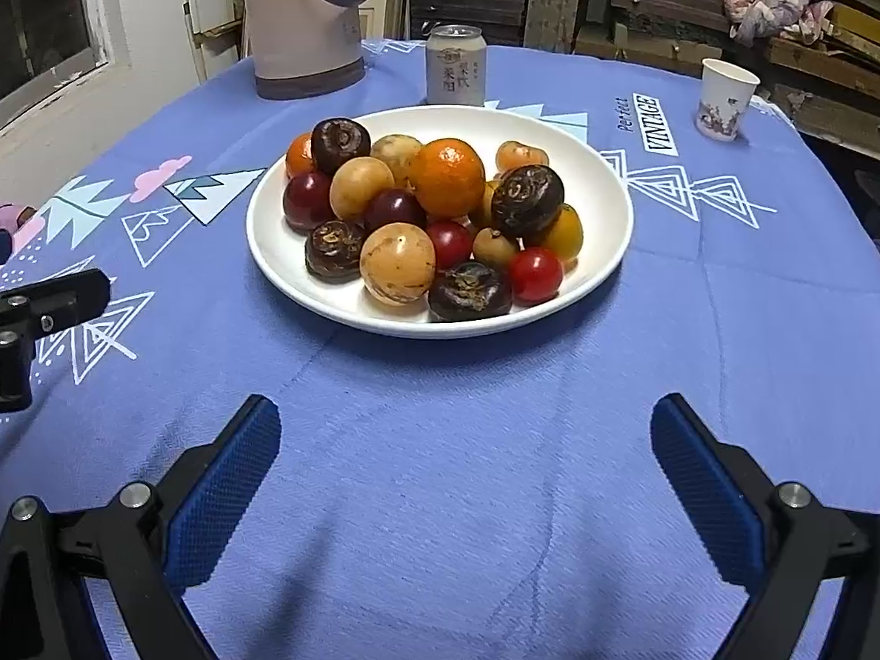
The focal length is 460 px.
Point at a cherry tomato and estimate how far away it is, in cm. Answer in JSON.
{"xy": [535, 275], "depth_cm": 23.8}
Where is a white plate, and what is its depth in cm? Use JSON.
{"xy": [590, 186], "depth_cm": 32.3}
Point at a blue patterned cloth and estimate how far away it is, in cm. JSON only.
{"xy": [731, 319], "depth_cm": 25.4}
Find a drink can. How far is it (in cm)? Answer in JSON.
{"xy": [457, 65], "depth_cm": 43.1}
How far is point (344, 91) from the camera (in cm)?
52.3
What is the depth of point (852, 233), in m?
0.323
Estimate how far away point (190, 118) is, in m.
0.490
